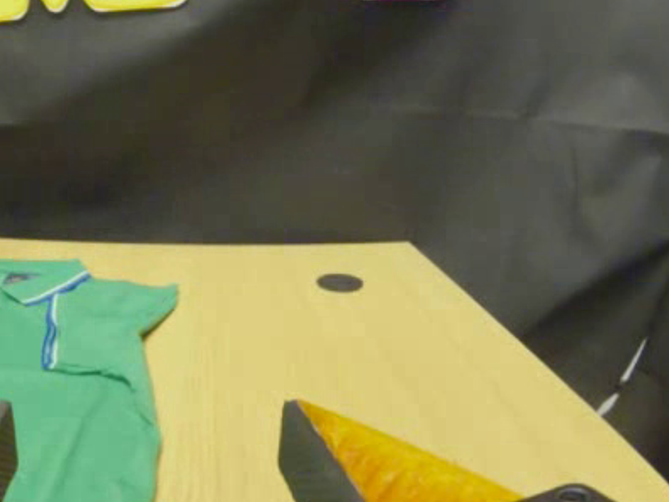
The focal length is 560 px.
[INFO] point (294, 41) camera depth (centimeters): 65.2
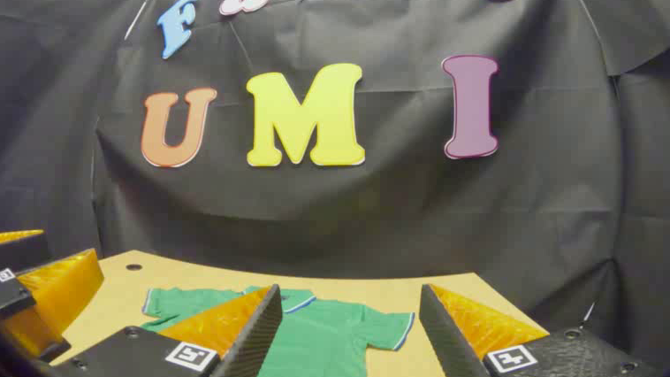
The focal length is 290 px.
[INFO] point (304, 317) camera depth (centimeters): 52.8
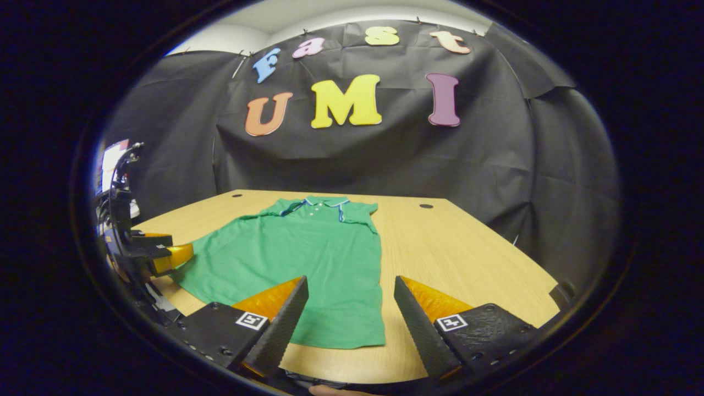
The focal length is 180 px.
[INFO] point (491, 164) camera depth (centimeters): 56.1
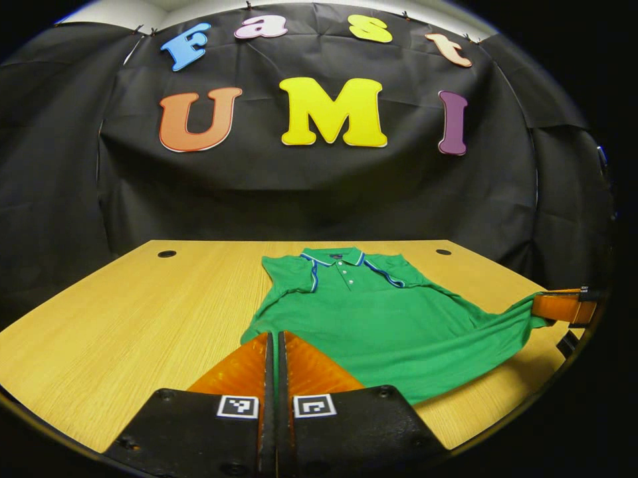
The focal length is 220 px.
[INFO] point (318, 105) camera depth (centimeters): 50.9
